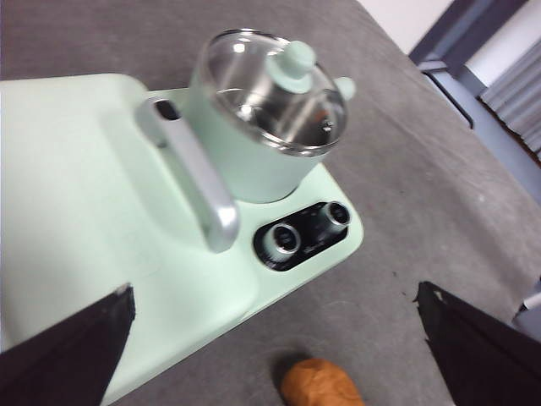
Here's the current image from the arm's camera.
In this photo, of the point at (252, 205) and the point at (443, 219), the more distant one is the point at (443, 219).
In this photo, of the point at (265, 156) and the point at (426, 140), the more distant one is the point at (426, 140).
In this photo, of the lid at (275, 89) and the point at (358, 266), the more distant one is the point at (358, 266).
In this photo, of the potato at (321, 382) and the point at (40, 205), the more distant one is the potato at (321, 382).
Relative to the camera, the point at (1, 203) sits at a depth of 0.26 m.
